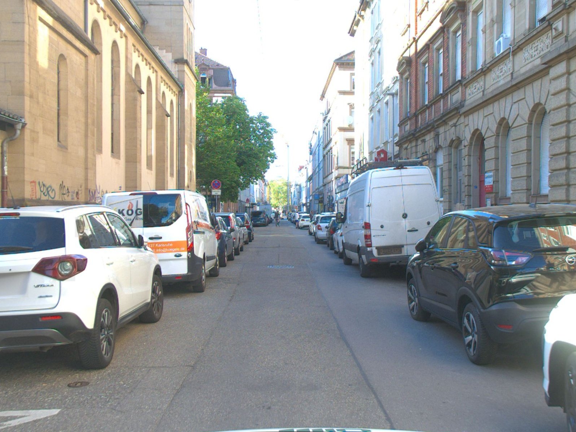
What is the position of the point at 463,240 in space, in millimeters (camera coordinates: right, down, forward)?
(2040, 270, 6735)

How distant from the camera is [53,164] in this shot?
15.6 m

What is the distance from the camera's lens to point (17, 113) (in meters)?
13.7

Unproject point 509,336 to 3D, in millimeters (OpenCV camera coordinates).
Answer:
(2172, 1127, 5678)

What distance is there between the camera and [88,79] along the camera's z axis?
18.2m

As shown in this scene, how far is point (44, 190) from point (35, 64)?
301 centimetres

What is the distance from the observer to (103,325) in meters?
5.71

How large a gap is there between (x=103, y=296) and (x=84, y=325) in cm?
38

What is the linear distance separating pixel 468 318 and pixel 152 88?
84.7 ft

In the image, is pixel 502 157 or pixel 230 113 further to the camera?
pixel 230 113

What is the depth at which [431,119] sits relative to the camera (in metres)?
23.1

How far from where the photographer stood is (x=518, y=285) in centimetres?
569

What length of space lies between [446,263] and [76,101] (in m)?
13.6

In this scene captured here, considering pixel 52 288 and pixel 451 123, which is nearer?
pixel 52 288

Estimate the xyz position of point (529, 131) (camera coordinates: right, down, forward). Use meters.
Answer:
(5.87, -1.97, 14.07)

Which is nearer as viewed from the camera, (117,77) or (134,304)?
(134,304)

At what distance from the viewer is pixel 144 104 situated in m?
27.8

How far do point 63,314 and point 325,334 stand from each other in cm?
341

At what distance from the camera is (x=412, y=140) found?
26.1 metres

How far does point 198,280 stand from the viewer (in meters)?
11.3

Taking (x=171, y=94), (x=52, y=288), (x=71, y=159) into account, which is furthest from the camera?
(x=171, y=94)

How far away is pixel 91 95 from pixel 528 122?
42.3 feet

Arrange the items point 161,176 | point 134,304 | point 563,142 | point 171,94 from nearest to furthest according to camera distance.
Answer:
point 134,304
point 563,142
point 161,176
point 171,94
